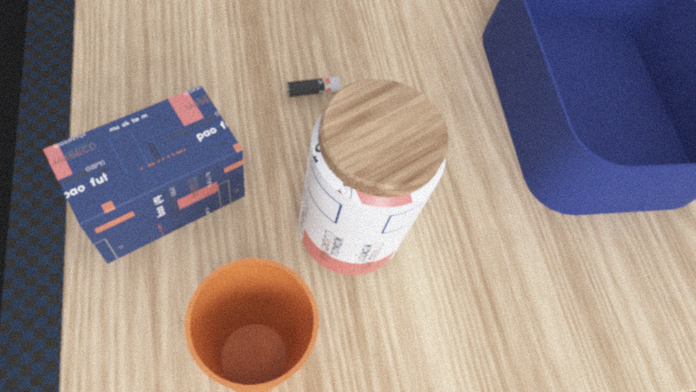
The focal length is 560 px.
From the lens, the jar located at 369,173 is about 32.7 centimetres away.
The nearer to the camera, of the cup located at 251,325 and the point at 616,126, is the cup located at 251,325.
The distance from the camera to the point at 139,70 is 52.1 centimetres.
The camera is separated from the point at 332,244 by 40.8 centimetres.
Seen from the camera, the battery located at 313,86 lies at a depth of 52.5 centimetres.
